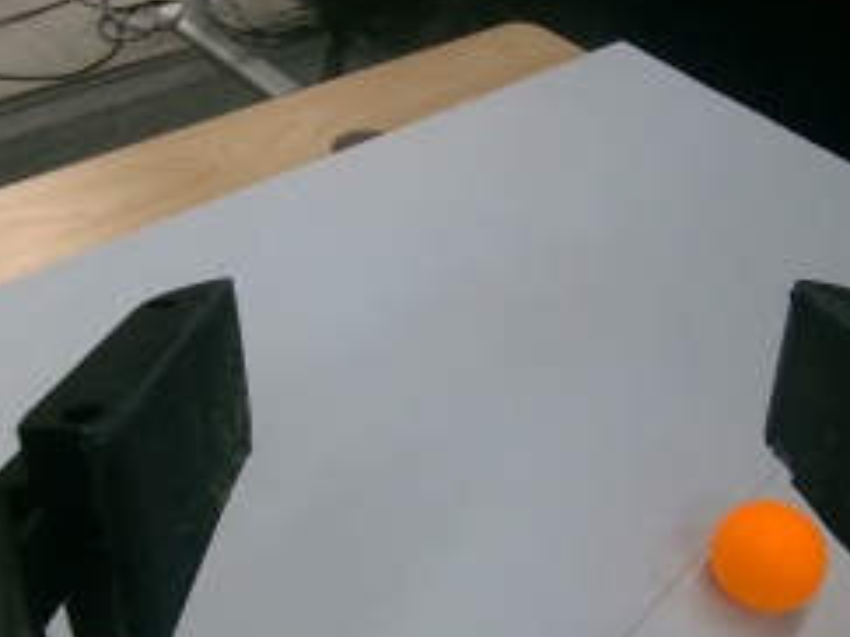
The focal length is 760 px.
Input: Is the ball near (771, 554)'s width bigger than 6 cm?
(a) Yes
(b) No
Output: b
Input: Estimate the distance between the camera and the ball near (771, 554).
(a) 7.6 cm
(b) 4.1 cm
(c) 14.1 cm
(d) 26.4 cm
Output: d
